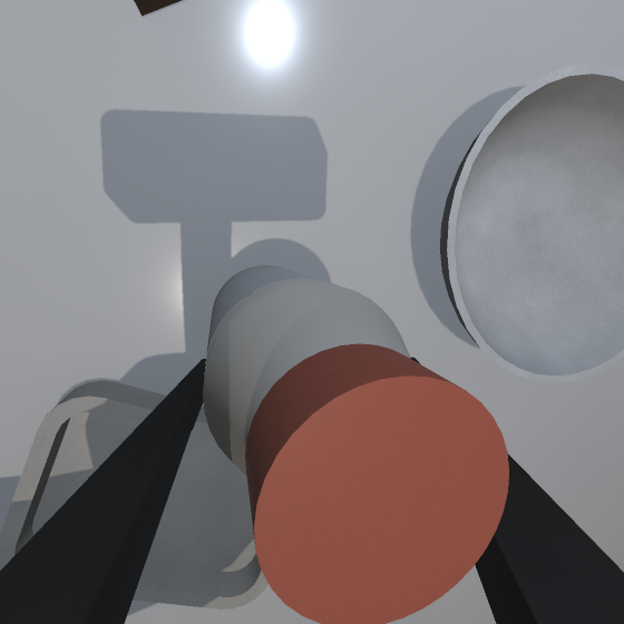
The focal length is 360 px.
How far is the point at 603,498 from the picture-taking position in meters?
0.217

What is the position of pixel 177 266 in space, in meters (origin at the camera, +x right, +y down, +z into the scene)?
(-0.051, -0.017, 0.136)

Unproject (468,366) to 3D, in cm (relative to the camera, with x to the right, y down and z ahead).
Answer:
(7.7, 2.7, 17.6)

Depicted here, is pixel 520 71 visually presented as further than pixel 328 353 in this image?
Yes

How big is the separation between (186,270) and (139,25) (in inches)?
3.25

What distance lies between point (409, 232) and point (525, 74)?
3.40 inches

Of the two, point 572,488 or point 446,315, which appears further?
point 572,488

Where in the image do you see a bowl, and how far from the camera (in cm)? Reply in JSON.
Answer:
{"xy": [543, 228], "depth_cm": 16.9}

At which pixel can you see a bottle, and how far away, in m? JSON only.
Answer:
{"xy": [348, 449], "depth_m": 0.036}

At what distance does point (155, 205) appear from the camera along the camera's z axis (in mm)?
130

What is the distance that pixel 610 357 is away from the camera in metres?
0.153

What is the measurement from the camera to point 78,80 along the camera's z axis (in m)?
0.118

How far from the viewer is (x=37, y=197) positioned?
0.397 feet

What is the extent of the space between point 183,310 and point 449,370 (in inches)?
4.93

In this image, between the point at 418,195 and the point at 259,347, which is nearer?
the point at 259,347

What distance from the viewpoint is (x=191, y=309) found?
0.139 meters

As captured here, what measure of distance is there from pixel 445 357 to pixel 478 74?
12.4cm

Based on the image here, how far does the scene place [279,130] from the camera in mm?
136

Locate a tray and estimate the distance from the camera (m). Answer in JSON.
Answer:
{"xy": [194, 516], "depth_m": 0.151}

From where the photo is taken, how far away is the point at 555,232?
0.560 ft
